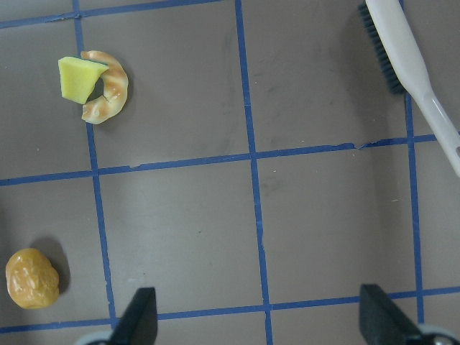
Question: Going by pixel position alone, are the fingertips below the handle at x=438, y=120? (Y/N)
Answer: Y.

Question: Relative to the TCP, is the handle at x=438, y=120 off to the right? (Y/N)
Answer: Y.

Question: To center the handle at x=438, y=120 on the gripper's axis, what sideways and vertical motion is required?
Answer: Move 26.1 cm to the right and 10.1 cm up.

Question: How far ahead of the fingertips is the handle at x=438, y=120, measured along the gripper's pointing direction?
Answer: 28.7 cm more.

